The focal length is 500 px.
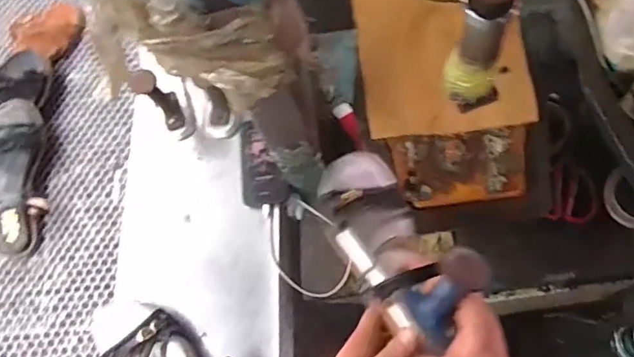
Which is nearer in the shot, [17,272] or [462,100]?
[462,100]

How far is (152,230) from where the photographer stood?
82.5 centimetres

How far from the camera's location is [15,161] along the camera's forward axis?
2.961 ft

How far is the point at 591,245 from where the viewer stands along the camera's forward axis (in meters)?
0.76

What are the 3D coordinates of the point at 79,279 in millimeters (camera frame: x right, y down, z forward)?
(-365, 161, 852)

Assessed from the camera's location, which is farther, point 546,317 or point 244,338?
point 546,317

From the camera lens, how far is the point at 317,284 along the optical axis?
80.4 centimetres

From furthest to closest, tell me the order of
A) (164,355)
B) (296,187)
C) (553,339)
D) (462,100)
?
(553,339) > (296,187) > (164,355) > (462,100)

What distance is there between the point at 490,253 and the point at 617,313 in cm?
75.3

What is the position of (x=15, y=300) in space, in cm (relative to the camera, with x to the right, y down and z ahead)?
(-45.8, 19.2, 85.6)

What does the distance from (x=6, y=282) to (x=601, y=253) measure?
96.5 centimetres

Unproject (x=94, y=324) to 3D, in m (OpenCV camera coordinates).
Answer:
(-0.319, 0.217, 0.787)

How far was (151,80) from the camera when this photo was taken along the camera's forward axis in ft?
2.61

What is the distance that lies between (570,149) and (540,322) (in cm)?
75.9

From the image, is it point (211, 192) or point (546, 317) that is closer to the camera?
point (211, 192)

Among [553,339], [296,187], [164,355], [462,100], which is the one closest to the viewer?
[462,100]

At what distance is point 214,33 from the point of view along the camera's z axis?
46.1 centimetres

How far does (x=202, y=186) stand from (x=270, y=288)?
217mm

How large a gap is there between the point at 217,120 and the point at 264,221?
0.19 m

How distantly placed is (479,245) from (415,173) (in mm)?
226

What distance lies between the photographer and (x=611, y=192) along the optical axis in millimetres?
751

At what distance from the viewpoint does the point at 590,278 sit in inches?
33.01

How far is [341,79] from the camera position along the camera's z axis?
3.099ft
